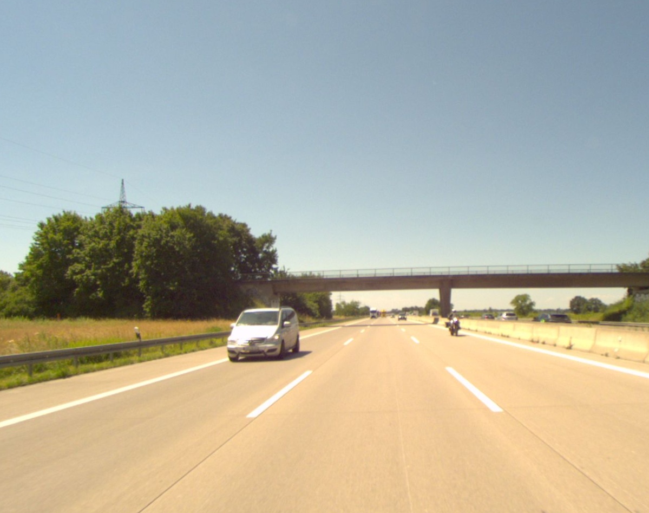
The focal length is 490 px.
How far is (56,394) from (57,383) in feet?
7.73

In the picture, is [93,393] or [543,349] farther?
[543,349]

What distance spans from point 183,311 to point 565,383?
57367 millimetres

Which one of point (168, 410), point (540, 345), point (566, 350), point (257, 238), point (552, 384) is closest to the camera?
point (168, 410)

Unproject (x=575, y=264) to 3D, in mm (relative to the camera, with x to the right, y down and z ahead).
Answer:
(30998, 925, 57775)

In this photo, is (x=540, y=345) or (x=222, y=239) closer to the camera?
(x=540, y=345)

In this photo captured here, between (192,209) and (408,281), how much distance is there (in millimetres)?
29331

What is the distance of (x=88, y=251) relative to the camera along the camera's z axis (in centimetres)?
6996

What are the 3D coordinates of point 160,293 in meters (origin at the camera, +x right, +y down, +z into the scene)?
(-22.43, 5.61, 72.20)

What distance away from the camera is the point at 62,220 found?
76.2 meters

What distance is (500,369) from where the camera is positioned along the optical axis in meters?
12.6

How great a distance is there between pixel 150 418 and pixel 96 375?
8499mm

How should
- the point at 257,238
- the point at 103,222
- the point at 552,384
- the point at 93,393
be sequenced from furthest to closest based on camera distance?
the point at 257,238, the point at 103,222, the point at 93,393, the point at 552,384

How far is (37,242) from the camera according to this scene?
75.1m

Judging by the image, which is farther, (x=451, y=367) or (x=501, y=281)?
(x=501, y=281)

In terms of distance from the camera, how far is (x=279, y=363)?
665 inches

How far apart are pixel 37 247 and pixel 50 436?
75549 mm

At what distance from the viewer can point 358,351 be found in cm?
2059

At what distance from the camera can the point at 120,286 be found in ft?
224

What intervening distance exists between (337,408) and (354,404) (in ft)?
1.78

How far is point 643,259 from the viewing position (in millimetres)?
64762

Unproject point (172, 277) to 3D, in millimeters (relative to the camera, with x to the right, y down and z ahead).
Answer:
(-18113, 2873, 62965)

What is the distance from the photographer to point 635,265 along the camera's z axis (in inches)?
2545
